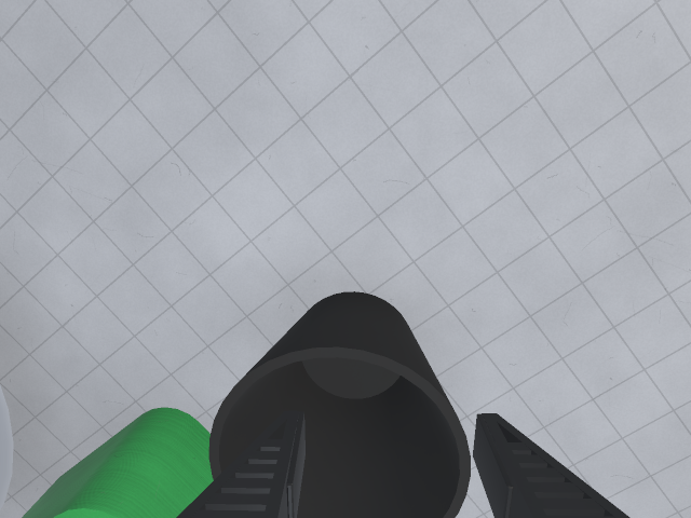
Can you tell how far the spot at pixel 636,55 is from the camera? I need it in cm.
The spot at pixel 636,55 sits about 16.4 centimeters away.
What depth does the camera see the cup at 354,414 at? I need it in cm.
The camera is 19.6 centimeters from the cup at 354,414.
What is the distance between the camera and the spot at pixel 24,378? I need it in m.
Around 0.222 meters.
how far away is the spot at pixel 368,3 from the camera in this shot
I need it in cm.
It's about 16.6 centimeters away.
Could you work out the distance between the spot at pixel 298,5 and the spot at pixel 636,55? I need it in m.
About 0.122 meters apart.
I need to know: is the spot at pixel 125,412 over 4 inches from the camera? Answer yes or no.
yes
